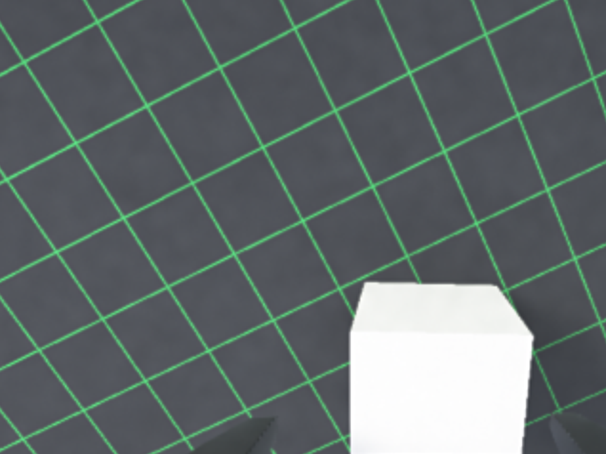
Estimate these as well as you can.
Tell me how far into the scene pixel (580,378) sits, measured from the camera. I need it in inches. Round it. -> I'd estimate 6 in.
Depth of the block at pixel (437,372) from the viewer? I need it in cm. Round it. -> Depth: 10 cm.
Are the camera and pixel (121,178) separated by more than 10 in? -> No.
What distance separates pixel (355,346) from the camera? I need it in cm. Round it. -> Close to 11 cm.
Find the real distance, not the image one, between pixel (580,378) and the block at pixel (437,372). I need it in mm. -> Approximately 71 mm.
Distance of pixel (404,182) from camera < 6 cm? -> No.
